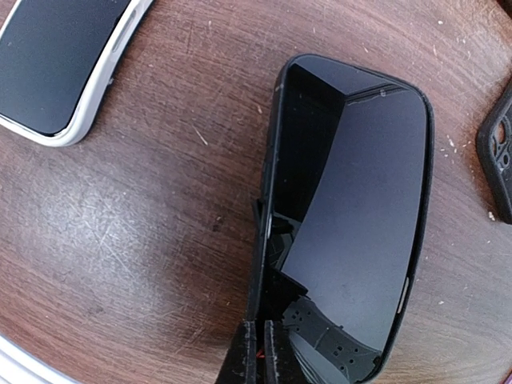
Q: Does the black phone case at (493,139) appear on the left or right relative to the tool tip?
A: right
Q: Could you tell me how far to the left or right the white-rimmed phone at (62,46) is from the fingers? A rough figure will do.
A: left: 7 cm
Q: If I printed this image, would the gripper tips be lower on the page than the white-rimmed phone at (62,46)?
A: yes
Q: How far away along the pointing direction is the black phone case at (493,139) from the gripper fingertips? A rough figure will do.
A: 5 cm
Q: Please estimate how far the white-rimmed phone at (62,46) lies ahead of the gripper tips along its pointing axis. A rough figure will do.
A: 2 cm
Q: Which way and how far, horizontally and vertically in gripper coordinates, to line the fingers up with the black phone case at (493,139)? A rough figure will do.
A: right: 13 cm and up: 7 cm
